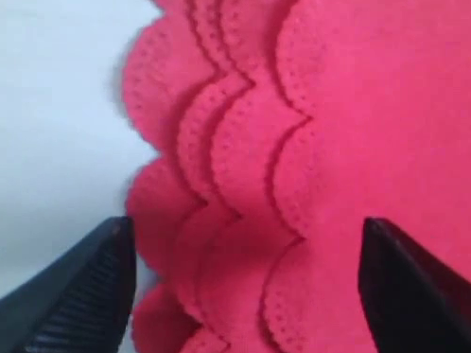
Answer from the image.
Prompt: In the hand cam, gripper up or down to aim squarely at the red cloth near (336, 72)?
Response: Up.

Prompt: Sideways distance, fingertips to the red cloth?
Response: 22 mm to the right.

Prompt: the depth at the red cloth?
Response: 122 mm.

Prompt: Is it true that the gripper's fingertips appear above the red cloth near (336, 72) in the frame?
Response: No.

